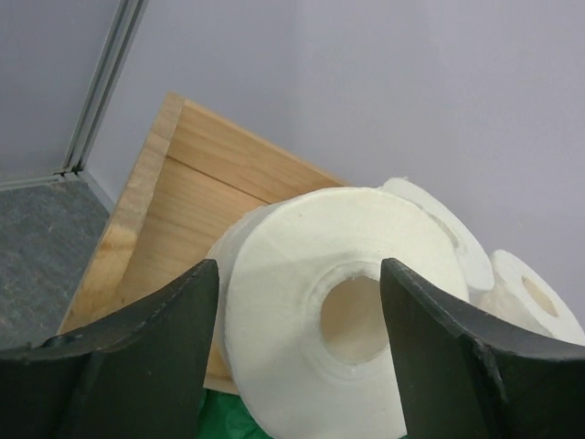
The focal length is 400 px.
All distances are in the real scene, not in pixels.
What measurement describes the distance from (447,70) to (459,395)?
0.500 metres

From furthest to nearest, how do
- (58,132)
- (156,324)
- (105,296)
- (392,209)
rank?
(58,132) > (105,296) > (392,209) > (156,324)

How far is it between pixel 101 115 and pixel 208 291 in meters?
0.833

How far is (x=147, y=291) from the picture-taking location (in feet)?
0.780

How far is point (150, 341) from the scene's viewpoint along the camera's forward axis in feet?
0.274

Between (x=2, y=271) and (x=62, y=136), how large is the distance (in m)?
0.330

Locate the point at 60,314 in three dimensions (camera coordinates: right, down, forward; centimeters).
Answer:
(-37.1, 15.2, 63.8)

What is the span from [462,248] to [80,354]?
0.287 m

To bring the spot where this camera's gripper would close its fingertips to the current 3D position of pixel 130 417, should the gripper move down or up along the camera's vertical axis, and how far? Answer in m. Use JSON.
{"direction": "down", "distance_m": 0.020}

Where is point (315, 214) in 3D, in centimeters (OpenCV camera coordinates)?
(0.9, -0.2, 15.3)

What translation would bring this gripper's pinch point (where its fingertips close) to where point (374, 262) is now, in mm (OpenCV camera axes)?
(30, 0, 8)

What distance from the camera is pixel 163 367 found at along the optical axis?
0.091 metres

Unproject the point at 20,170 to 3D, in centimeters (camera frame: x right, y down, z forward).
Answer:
(-56.3, -10.1, 82.7)

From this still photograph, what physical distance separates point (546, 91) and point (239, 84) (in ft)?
1.447

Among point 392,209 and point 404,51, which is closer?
point 392,209

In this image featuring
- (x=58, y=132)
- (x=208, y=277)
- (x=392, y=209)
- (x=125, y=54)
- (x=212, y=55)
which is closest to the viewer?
(x=208, y=277)

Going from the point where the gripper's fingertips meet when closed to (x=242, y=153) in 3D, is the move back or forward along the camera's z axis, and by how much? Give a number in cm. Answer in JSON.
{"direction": "forward", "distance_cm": 19.6}

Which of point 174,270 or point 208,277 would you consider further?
point 174,270

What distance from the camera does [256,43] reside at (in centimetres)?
62.0

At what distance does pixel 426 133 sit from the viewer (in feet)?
1.713

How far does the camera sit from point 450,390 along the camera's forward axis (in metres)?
0.078

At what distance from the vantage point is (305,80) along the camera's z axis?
59.2cm

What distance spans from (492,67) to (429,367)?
1.580 ft

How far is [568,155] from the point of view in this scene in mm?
446

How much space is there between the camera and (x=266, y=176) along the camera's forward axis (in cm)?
36.1

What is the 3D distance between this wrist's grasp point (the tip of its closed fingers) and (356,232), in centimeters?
2.6

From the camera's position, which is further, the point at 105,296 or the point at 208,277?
the point at 105,296
